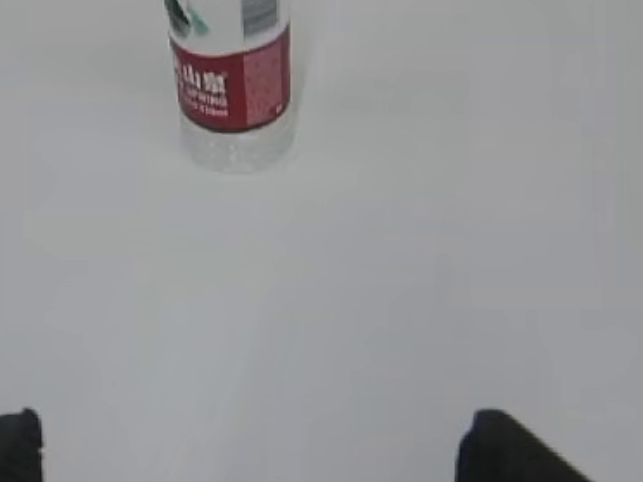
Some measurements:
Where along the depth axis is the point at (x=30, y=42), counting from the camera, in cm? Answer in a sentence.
From the viewpoint of this photo, the point at (x=30, y=42) is 54.4 cm away.

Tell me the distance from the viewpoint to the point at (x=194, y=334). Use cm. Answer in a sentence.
The camera is separated from the point at (x=194, y=334) by 40.4 cm.

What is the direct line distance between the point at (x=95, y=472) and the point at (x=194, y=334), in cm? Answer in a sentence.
Going straight from the point at (x=95, y=472) to the point at (x=194, y=334) covers 8.1 cm.

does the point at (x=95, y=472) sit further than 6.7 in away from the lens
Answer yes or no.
Yes

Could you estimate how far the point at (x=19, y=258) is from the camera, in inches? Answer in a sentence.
The point at (x=19, y=258) lies at roughly 16.9 in from the camera.

